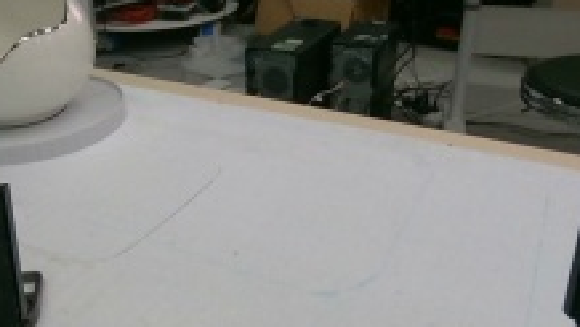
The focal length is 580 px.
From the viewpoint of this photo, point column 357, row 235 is 33.4 cm away.
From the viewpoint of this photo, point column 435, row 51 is 287.9 cm away.
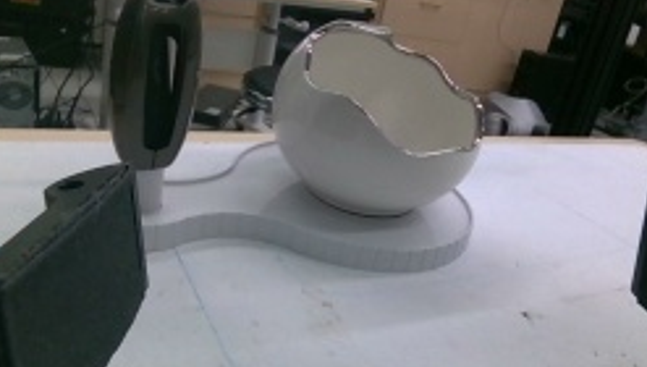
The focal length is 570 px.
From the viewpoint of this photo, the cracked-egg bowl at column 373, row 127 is 30.9 cm away.
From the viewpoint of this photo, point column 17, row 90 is 155.0 cm away.
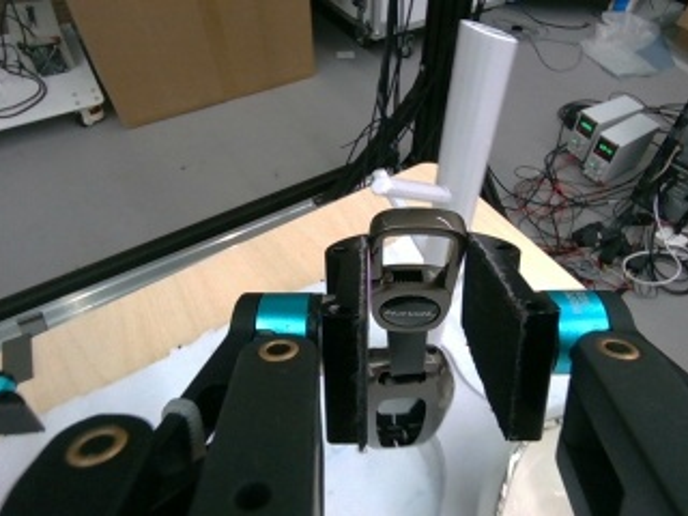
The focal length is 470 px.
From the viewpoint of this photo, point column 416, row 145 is 139.3 cm away.
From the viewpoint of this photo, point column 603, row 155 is 140.2 cm away.
